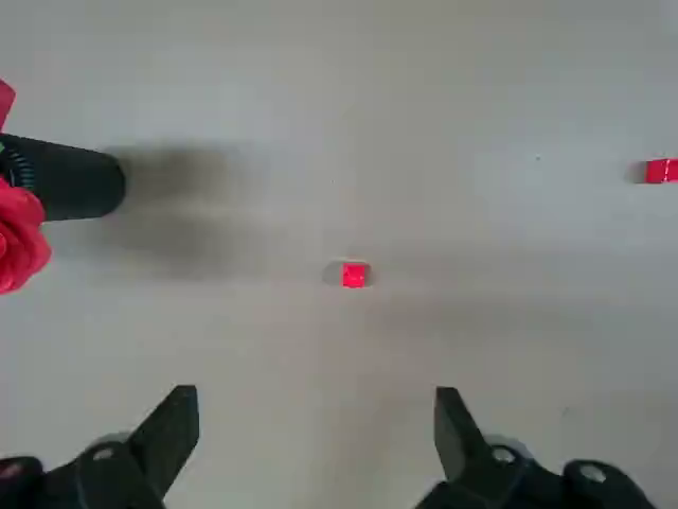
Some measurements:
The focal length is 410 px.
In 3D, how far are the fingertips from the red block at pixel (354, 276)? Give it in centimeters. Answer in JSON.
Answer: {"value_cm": 43.3}
